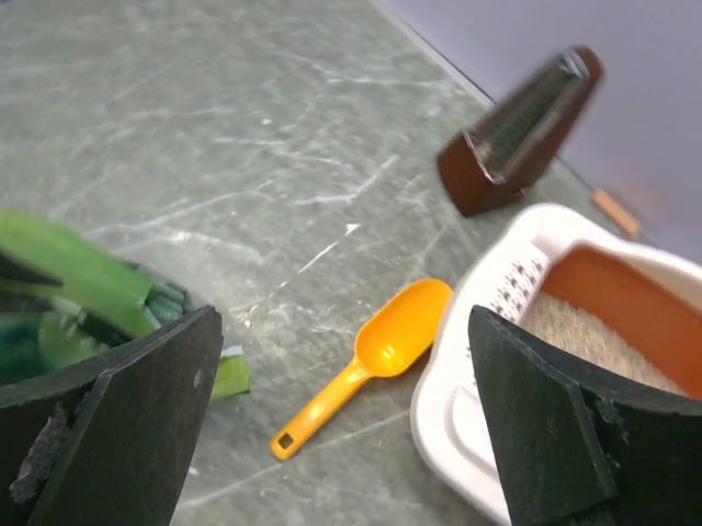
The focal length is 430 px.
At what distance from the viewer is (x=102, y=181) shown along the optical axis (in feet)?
1.553

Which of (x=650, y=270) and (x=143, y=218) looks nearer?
(x=650, y=270)

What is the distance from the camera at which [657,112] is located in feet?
1.613

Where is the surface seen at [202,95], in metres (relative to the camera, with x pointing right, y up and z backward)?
(-0.197, 0.208, -0.540)

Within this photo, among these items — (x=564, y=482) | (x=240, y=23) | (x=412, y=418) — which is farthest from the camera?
(x=240, y=23)

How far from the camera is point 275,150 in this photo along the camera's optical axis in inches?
20.82

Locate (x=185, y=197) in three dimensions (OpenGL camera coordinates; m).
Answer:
(-0.195, 0.071, -0.484)

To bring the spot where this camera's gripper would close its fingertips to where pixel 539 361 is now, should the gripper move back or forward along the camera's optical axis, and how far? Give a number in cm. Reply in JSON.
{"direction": "back", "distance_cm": 5.6}

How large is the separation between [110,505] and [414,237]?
1.497 ft

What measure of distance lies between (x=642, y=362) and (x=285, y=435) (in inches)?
16.22

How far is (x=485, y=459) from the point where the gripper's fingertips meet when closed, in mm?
230

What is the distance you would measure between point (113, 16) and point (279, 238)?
384 mm

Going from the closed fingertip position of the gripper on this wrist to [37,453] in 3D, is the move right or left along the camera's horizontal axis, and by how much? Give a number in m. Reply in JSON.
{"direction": "left", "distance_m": 0.044}

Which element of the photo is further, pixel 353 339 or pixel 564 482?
pixel 353 339

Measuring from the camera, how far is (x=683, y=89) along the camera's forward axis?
460mm

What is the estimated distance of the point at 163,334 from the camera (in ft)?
0.364

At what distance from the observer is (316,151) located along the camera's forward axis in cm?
53.9

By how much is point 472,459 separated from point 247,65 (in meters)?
0.534

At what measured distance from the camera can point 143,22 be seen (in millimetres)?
566

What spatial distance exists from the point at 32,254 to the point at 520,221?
0.395m

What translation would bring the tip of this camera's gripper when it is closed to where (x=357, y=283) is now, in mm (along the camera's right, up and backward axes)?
(3, -7, -334)

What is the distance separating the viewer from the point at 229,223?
1.585 ft

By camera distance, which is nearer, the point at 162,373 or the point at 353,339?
the point at 162,373

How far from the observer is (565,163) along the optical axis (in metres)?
0.618

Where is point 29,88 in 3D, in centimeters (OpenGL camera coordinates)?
(-38.7, 20.2, -50.0)

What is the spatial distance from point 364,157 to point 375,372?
0.902 ft

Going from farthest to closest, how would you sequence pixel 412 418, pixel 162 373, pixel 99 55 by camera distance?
1. pixel 99 55
2. pixel 412 418
3. pixel 162 373
